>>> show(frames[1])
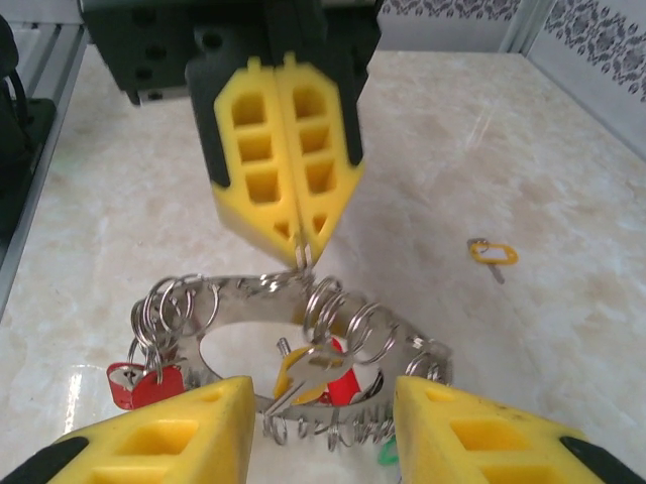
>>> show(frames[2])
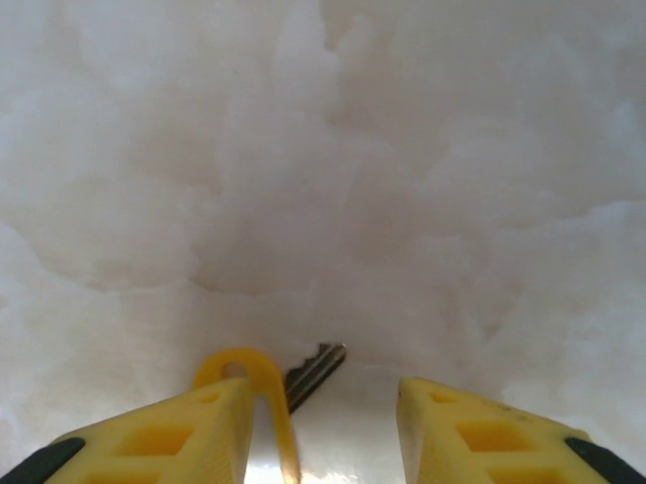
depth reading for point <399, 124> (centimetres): 9.5
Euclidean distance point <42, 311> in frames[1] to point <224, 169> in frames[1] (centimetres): 24.9
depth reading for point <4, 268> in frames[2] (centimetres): 9.0
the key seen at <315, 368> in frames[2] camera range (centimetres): 9.9
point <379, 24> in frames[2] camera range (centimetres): 9.2
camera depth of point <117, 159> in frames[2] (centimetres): 9.0
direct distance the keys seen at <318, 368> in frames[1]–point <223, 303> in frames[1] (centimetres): 3.9
